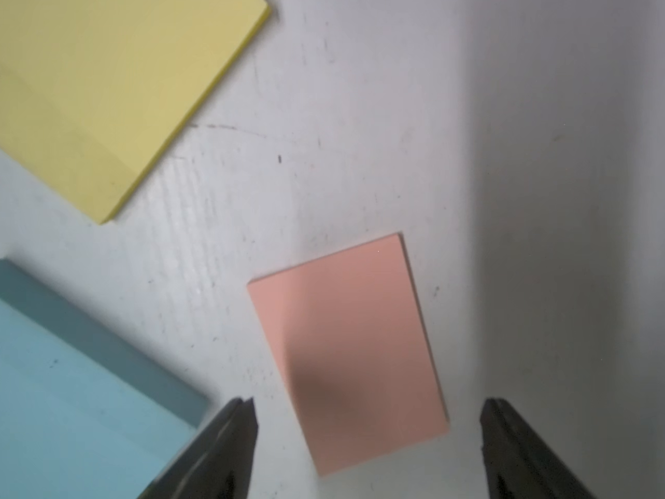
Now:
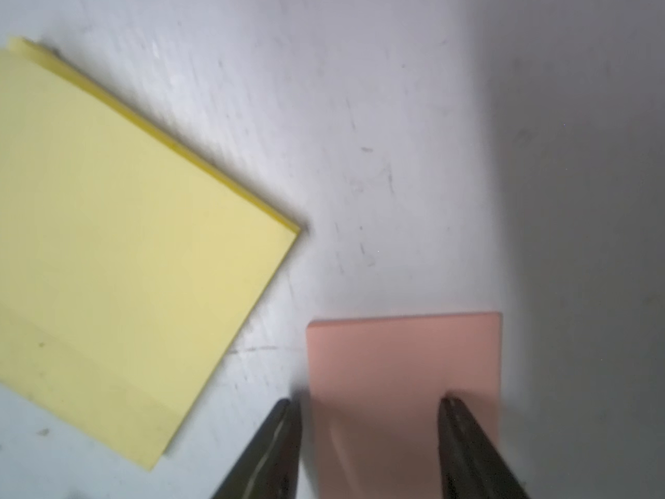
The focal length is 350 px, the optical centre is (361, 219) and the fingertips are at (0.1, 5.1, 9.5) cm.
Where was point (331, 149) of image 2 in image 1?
out of view
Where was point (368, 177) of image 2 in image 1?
out of view
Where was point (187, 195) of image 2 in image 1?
out of view
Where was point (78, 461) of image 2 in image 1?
[22, 217]
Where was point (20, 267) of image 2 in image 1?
out of view
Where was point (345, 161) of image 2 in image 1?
out of view
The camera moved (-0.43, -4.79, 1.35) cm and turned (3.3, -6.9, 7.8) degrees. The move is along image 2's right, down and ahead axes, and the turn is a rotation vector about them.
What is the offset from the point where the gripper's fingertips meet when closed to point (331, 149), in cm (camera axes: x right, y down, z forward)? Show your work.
In image 1: out of view, so can't triangulate
Estimated depth ≈ 8.8 cm
Right of the camera ≈ -0.7 cm
Down from the camera ≈ -1.6 cm
Offset = (right, down, depth) − fingertips = (-0.7, -1.6, 8.8) − (0.1, 5.1, 9.5) = (-0.8, -6.7, -0.7) cm
Is that point where the fingertips would close? no
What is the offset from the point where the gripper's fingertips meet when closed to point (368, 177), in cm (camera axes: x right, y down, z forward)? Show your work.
In image 1: out of view, so can't triangulate
Estimated depth ≈ 8.9 cm
Right of the camera = (x − centre x) × depth / focal length = (368 − 361) × 8.9 / 350 = 0.2 cm
Down from the camera = (y − centre y) × depth / focal length = (177 − 219) × 8.9 / 350 = -1.1 cm
Offset = (right, down, depth) − fingertips = (0.2, -1.1, 8.9) − (0.1, 5.1, 9.5) = (0.1, -6.2, -0.6) cm
Is that point where the fingertips would close? no
